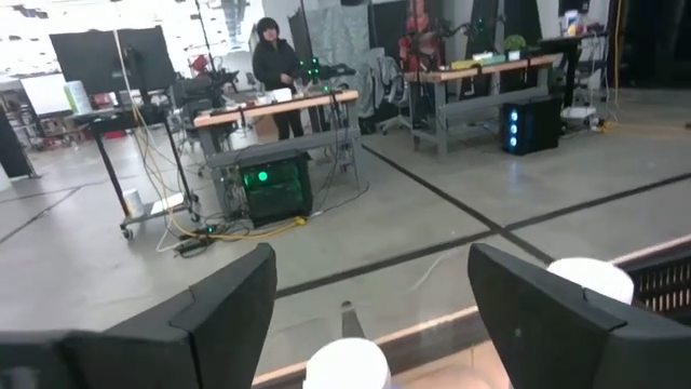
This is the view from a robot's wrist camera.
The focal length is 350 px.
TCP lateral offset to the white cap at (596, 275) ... Right: 8.3cm.
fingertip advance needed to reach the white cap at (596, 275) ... 1.6cm.
